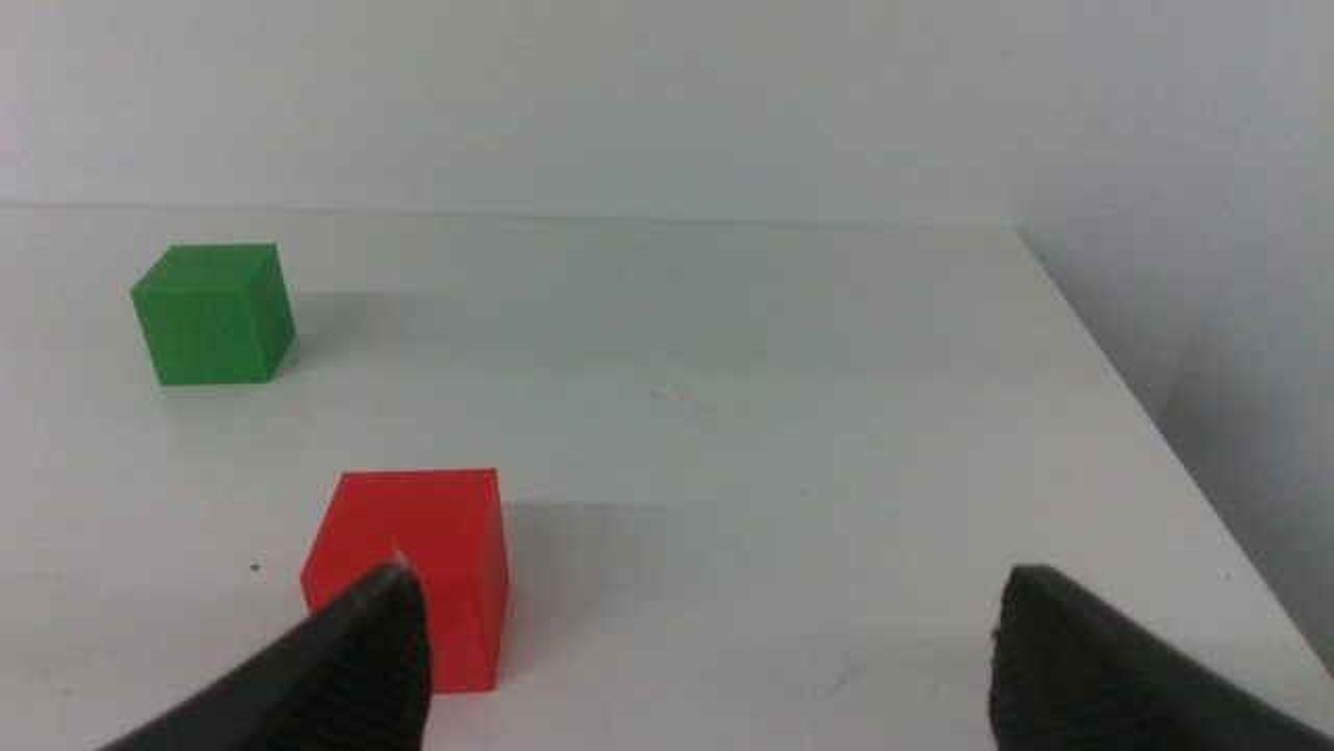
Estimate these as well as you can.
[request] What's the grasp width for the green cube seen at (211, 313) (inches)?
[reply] 2.7
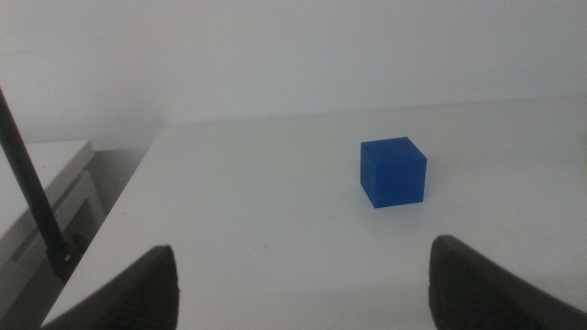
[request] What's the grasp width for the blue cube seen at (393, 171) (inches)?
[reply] 2.7
